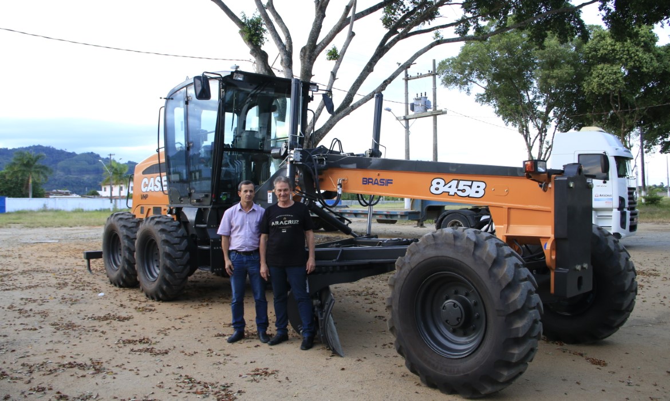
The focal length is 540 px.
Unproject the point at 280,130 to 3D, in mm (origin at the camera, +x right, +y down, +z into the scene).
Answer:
(-821, -1053, 8141)

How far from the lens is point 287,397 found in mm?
4273

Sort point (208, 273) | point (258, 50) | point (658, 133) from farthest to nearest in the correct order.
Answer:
point (658, 133), point (258, 50), point (208, 273)

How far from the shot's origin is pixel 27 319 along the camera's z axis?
269 inches

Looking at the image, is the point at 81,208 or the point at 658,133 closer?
the point at 658,133

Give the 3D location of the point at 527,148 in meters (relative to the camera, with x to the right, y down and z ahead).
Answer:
(9.53, -2.56, 26.83)

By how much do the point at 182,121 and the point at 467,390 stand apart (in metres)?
5.95

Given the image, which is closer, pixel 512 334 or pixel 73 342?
pixel 512 334

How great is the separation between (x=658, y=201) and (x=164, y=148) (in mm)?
35947

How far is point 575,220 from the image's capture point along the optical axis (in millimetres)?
4719

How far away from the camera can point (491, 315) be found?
415 cm

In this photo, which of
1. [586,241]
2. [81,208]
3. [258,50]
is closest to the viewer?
[586,241]

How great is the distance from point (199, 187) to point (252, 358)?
133 inches

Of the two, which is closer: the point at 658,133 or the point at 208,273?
the point at 208,273

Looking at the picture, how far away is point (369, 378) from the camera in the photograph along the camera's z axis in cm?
471

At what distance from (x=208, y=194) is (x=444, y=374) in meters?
4.61

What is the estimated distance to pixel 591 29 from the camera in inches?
988

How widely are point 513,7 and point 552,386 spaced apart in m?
11.7

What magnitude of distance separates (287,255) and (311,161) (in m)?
1.58

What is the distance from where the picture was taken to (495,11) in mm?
13914

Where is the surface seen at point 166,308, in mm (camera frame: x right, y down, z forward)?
(-2359, 1510, 7590)

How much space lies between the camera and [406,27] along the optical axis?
559 inches

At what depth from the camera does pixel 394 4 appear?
14391 mm
